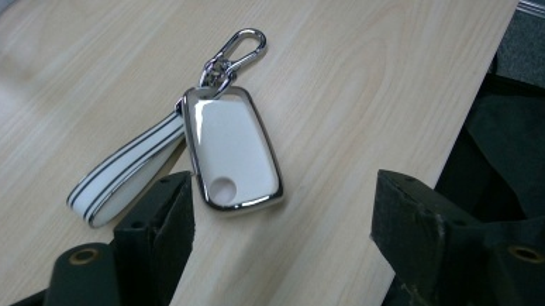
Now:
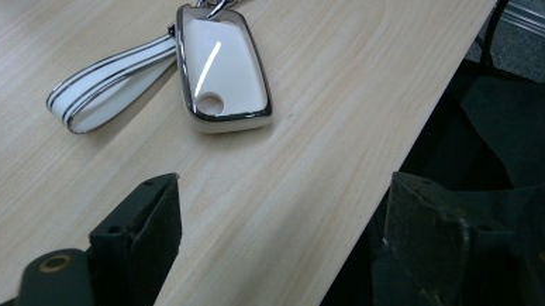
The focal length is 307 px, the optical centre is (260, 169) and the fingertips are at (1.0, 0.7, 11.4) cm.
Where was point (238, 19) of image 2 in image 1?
[242, 94]
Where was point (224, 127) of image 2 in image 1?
[238, 212]
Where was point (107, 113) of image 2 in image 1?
[125, 200]
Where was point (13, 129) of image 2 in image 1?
[36, 219]
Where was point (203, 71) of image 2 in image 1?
[213, 155]
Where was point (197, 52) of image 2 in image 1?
[206, 136]
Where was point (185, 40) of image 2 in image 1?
[193, 123]
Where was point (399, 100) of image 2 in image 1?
[407, 163]
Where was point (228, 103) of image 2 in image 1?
[240, 186]
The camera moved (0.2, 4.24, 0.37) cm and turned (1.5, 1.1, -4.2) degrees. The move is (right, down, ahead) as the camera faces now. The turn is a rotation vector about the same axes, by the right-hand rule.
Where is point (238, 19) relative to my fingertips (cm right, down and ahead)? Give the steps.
Same point in image 1: (242, 94)
Lens distortion: small
Corrected for the turn = (242, 94) rotated by (-1.5, -1.1, 4.2) degrees = (241, 101)
Shift in y = 101 - 19 = 82 px
Pixels from centre = 101 - 169 = -68 px
Depth = (focal length × move down - pixels from centre × move ahead) / shift = (307 × 4.24 - (-68) × 0.37) / 82 = (1301.68 - (-25.16)) / 82 = 1326.84 / 82 = 16.2 cm
Right of the camera = (x - centre x) × depth / focal length = (238 - 260) × 16.2 / 307 = -1.2 cm
Down from the camera = (y - centre y) × depth / focal length = (19 - 169) × 16.2 / 307 = -7.9 cm
Offset = (right, down, depth) - fingertips = (-1.2, -7.9, 16.2) - (1.0, 0.7, 11.4) = (-2.2, -8.6, 4.8) cm
If I closed now, would that point be between the fingertips? no
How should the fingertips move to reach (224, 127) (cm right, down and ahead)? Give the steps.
Same point in image 1: (238, 212)
Lens distortion: small
Corrected for the turn = (238, 212) rotated by (-1.5, -1.1, 4.2) degrees = (229, 218)
Shift in y = 218 - 127 = 91 px
Pixels from centre = 218 - 169 = 49 px
Depth = (focal length × move down - pixels from centre × move ahead) / shift = (307 × 4.24 - 49 × 0.37) / 91 = (1301.68 - 18.13) / 91 = 1283.55 / 91 = 14.1 cm
Right of the camera = (x - centre x) × depth / focal length = (224 - 260) × 14.1 / 307 = -1.7 cm
Down from the camera = (y - centre y) × depth / focal length = (127 - 169) × 14.1 / 307 = -1.9 cm
Offset = (right, down, depth) - fingertips = (-1.7, -1.9, 14.1) - (1.0, 0.7, 11.4) = (-2.7, -2.6, 2.7) cm
If I closed now, would that point be between the fingertips? no
